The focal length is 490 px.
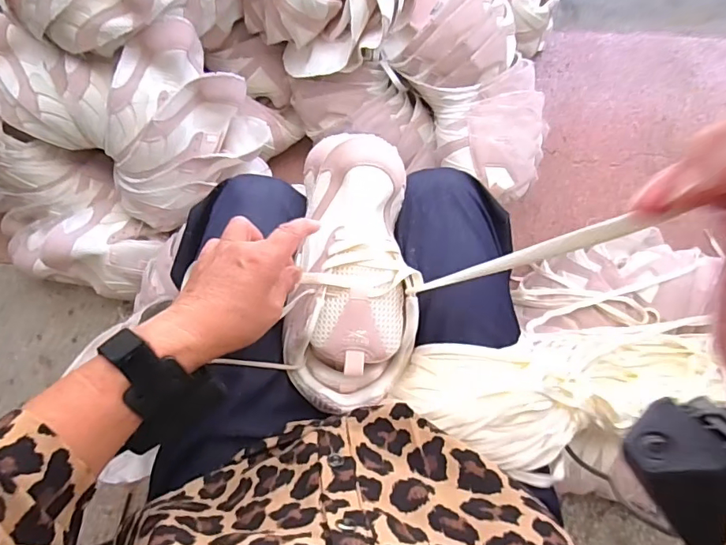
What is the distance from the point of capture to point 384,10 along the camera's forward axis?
0.694m

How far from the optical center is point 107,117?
0.649 metres

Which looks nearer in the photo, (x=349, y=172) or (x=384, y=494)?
(x=384, y=494)

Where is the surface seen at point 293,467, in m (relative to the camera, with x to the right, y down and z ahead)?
(-0.048, 0.137, 0.344)

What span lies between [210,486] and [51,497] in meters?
0.129

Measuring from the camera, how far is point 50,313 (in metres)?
0.876

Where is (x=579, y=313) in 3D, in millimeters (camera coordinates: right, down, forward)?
(324, 62, 743)

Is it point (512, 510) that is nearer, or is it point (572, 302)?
point (512, 510)

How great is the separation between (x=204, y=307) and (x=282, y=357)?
131mm

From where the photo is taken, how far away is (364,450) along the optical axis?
0.351m

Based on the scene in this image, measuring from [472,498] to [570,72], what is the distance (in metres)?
0.866

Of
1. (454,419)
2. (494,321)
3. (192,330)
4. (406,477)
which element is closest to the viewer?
(192,330)

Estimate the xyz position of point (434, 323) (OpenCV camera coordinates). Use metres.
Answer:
(0.063, 0.045, 0.432)

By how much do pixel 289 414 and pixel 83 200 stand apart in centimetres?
56.2

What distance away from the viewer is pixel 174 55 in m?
0.643

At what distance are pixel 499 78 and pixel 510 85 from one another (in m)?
0.020

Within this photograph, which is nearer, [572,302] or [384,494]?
[384,494]

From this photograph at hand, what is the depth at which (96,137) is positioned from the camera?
69.1 centimetres

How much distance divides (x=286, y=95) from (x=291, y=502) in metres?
0.692

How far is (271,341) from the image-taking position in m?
0.427

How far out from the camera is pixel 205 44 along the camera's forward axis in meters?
0.770

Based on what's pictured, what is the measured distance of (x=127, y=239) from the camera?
75.2 cm

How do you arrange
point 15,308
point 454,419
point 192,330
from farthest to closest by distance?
point 15,308 > point 454,419 > point 192,330
